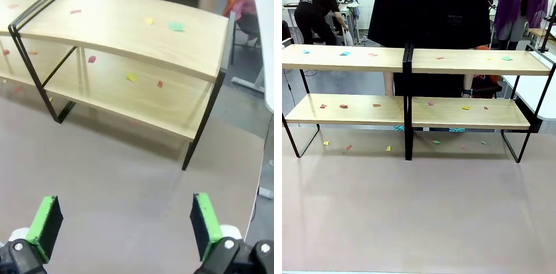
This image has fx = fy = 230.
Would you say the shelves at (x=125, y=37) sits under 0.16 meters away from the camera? no
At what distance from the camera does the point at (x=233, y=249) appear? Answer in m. I'd say 0.08 meters.
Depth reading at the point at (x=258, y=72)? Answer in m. Maybe 2.00 meters.
